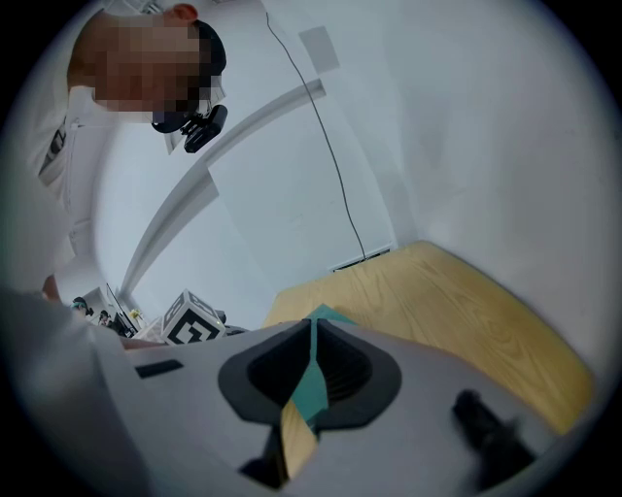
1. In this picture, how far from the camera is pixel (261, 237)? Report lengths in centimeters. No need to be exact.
71
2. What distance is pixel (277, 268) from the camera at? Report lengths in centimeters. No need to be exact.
76
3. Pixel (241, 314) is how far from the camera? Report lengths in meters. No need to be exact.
1.06
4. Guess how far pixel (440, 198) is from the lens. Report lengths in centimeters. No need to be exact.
32
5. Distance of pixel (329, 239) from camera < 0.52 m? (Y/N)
N
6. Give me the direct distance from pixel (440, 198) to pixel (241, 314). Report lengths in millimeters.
1377
